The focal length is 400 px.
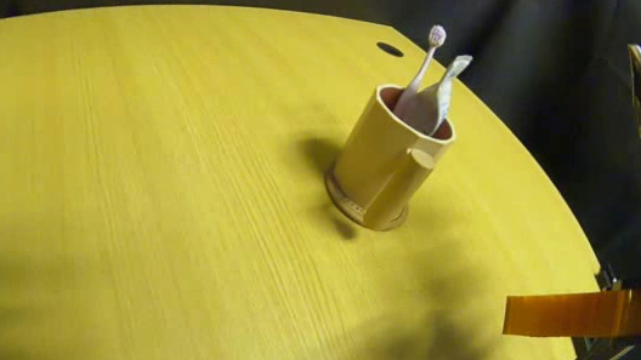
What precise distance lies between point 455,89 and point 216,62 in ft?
1.621

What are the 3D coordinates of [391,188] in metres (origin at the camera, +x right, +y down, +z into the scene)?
(0.058, 0.006, 0.312)

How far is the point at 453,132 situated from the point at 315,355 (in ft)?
0.755

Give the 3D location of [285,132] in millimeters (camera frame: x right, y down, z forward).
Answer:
(-34, -56, 409)

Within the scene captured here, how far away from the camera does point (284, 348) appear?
0.244 m

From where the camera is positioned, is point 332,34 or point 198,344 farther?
point 332,34

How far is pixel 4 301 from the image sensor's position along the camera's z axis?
6.85 inches

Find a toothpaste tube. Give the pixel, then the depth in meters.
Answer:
(447,83), 0.318 meters

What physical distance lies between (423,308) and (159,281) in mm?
226

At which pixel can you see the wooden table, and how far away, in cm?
(94, 246), 23.2 cm

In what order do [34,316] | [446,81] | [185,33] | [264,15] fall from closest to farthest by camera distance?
[34,316], [446,81], [185,33], [264,15]

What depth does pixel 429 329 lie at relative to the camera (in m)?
0.311

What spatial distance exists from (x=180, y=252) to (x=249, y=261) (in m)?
0.052

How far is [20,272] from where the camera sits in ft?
0.631

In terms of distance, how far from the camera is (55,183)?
25.3 centimetres

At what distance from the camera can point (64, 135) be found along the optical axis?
0.958ft

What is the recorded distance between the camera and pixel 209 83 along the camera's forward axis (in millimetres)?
426

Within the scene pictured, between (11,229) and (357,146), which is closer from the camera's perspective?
(11,229)

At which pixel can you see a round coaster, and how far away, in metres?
(350, 212), 0.358 metres

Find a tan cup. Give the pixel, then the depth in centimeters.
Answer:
(383,158), 32.9 centimeters

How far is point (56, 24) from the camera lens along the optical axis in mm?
424
